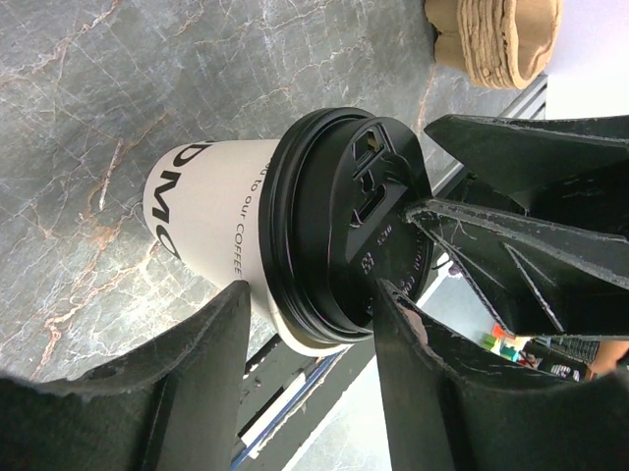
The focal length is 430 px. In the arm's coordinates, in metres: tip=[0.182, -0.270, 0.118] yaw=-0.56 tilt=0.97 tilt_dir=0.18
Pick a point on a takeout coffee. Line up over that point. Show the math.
Takeout coffee: at (206, 211)
Where the gripper would land: (309, 289)
Error right in the picture ≈ -0.009 m
Error up in the picture ≈ 0.024 m
Picture right, in the arm's axes = (cos(yaw), sin(yaw)) = (cos(-0.56), sin(-0.56)) = (0.847, -0.531)
Picture up, in the arm's axes = (-sin(yaw), cos(yaw)) = (0.531, 0.847)
Move = error right · picture right + error up · picture up = -0.009 · (0.847, -0.531) + 0.024 · (0.531, 0.847) = (0.005, 0.025) m
Target = tip + move = (0.182, -0.270) + (0.005, 0.025) = (0.187, -0.245) m
Distance to move = √(0.005² + 0.025²) = 0.025 m
Lined up before the move (within 0.02 m)? 0.025 ≥ 0.02, so no
